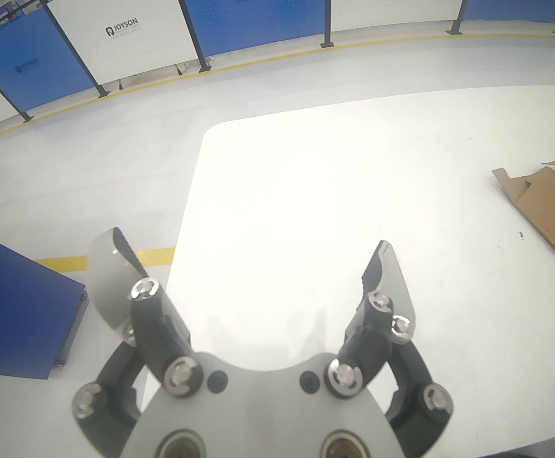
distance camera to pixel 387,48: 2.31 metres
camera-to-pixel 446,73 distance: 1.88 metres
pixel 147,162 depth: 1.74 metres
